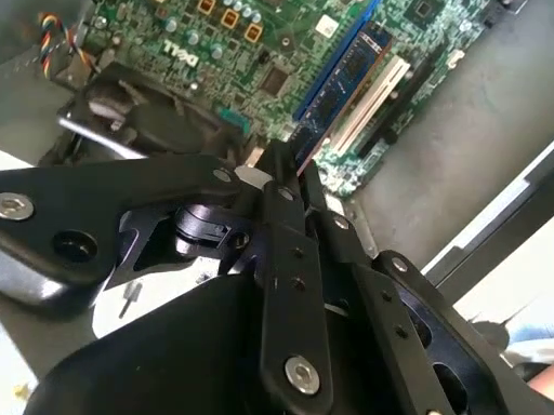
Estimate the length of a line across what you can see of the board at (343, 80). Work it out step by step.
Actual size: about 5.0 cm
Edges: (294, 155), (379, 27)
Apparent size = sqrt((379 - 294)^2 + (155 - 27)^2) = 154 px
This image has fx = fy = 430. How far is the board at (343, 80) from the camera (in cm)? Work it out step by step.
Depth = focal length * actual size / apparent size = 430 * 5.0 / 154 = 14.0 cm
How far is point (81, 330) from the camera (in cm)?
6.8
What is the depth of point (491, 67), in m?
0.290
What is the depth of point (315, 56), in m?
0.316
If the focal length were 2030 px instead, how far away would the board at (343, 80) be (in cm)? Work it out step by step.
Depth = focal length * actual size / apparent size = 2030 * 5.0 / 154 = 65.9 cm
